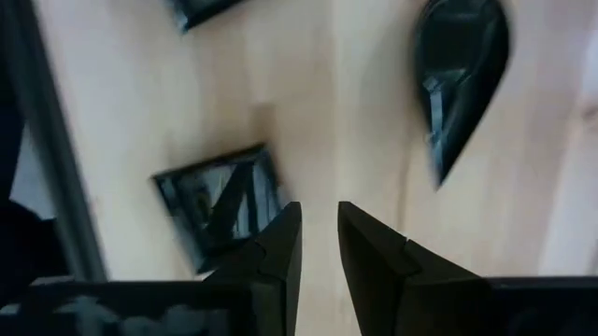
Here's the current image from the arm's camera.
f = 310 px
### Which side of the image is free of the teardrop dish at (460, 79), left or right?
left

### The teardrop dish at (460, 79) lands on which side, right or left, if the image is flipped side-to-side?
left

